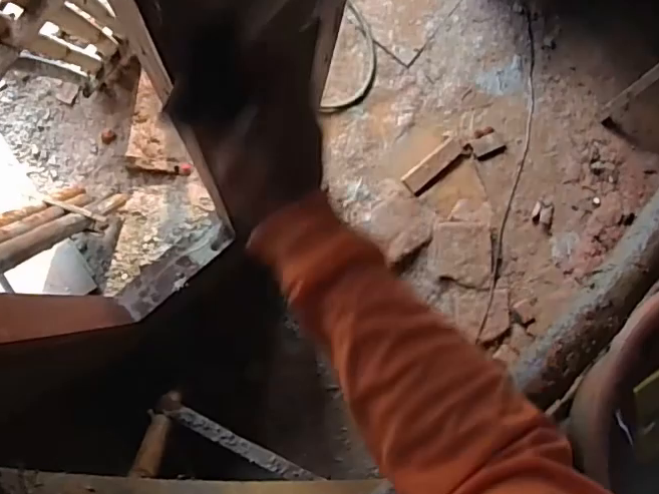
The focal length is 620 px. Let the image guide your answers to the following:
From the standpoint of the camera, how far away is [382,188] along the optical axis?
2168 mm

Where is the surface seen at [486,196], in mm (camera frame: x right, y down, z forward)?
(582, -181, 2212)

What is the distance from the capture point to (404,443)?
36.7cm

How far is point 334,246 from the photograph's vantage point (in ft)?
1.24

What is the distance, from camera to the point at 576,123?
230.3 cm

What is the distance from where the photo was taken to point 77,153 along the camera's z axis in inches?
82.60

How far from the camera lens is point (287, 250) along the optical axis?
391mm

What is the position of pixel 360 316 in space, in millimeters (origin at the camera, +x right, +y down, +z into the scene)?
(19, 42, 374)

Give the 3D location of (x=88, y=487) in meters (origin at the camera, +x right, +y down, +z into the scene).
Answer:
(-0.293, 0.310, 0.698)

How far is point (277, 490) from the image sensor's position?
1.01 metres

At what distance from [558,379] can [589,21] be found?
2.30 meters

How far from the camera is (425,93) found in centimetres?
224.3

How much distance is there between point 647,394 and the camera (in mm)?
460
